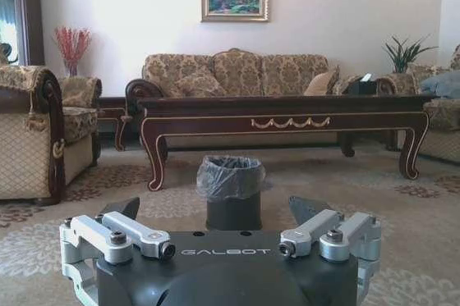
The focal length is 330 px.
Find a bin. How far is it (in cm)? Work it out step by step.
Pixel: (232, 191)
Endpoints: (200, 193), (259, 193)
Span in the image = 259 - 200 = 59 px
Real span ~ 23.1 cm
Depth = focal length * real span / span in the image = 330 * 23.1 / 59 = 129.2 cm
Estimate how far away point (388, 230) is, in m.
1.240
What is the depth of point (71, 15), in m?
3.632
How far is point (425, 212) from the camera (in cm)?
141.5
